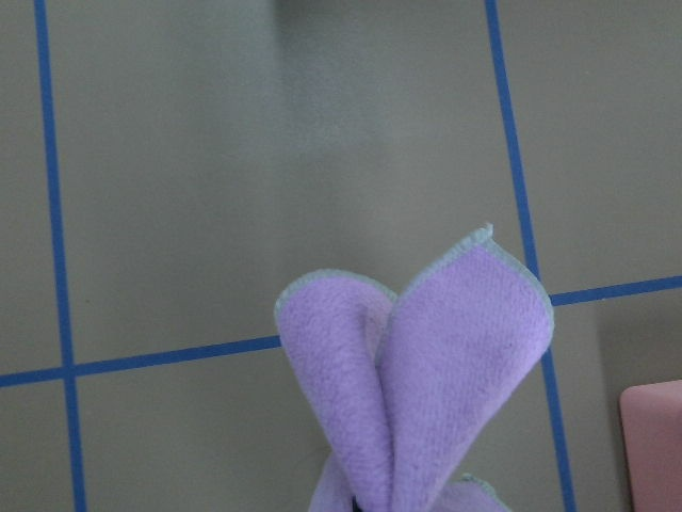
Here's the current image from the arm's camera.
Q: Work out how far the surface at (3, 76) is from the camera's viewpoint.
A: 43.7 centimeters, roughly.
Q: Has the surface at (562, 143) got more than 20 centimeters of space between it and the camera? Yes or no?
A: yes
Q: Depth reading at the surface at (228, 404)?
A: About 41.6 centimeters from the camera.
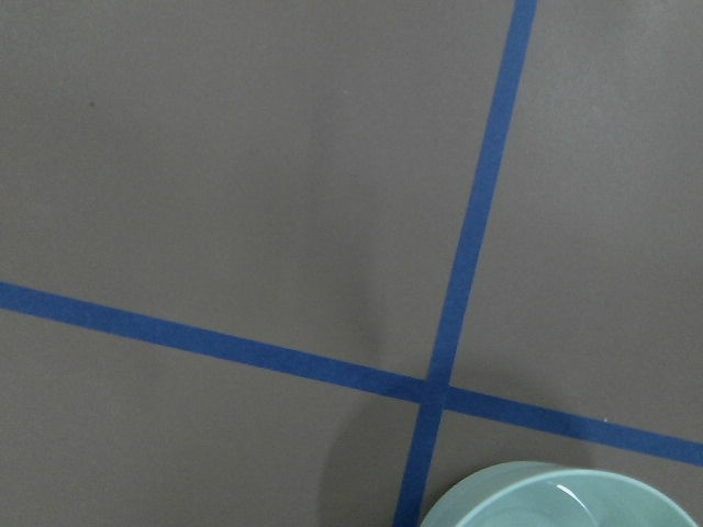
Q: Work out how far the surface at (299, 452) is from the camera's viewpoint.
A: 20.6 centimeters, roughly.
Q: Has the surface at (609, 437) got more than 50 centimeters of space between it and the camera? Yes or no?
A: no
Q: Depth reading at the surface at (618, 176)?
A: About 22.6 centimeters from the camera.
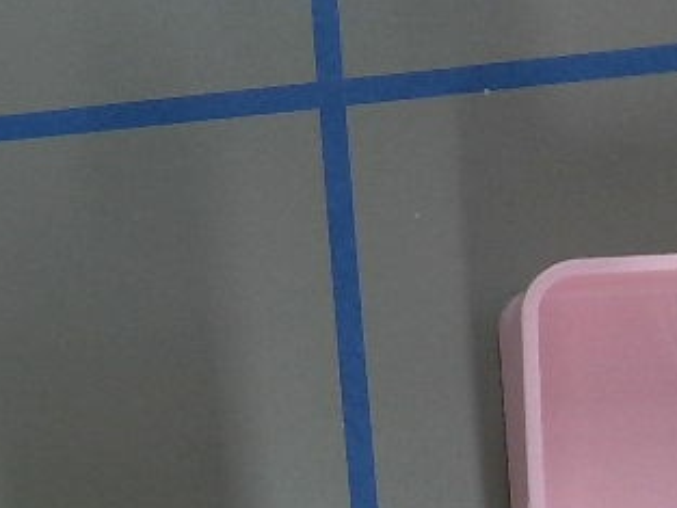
Q: Work out how far the surface at (522, 286) is from the camera's viewpoint.
A: 38.0 centimeters, roughly.
Q: Has the surface at (634, 377) got more than 16 centimeters of space between it and the camera? Yes or no?
A: yes
Q: Depth reading at the surface at (526, 375)?
A: About 27.6 centimeters from the camera.
